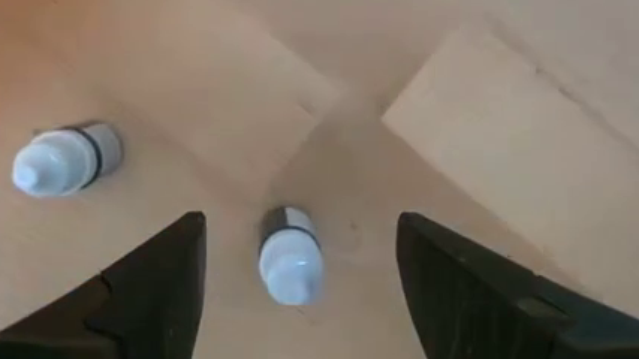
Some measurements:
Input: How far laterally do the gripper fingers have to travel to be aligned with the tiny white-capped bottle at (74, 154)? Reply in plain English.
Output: Measured sideways from the fingers, the position of the tiny white-capped bottle at (74, 154) is 61 millimetres left.
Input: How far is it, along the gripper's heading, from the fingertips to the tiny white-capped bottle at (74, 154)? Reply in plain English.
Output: The approach-axis offset between the TCP and the tiny white-capped bottle at (74, 154) is 22 millimetres.
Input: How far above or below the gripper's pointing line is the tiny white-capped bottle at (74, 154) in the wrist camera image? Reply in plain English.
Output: To line the gripper up with the tiny white-capped bottle at (74, 154) in its own frame, it must move 12 millimetres up.
